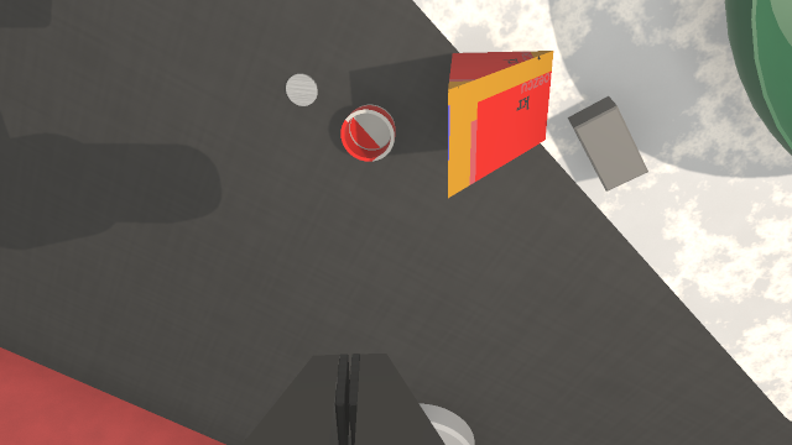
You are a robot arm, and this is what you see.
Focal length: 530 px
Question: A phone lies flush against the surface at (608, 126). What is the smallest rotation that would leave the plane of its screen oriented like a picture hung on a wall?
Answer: 90°

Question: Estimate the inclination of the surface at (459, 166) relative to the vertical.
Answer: 34°

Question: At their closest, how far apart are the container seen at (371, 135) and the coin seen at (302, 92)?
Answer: 1 inch

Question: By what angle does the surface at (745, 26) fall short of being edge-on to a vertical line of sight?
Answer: 1°

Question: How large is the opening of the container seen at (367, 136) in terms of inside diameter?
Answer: 1 inch

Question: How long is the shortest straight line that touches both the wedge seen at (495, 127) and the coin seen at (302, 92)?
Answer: 3 inches

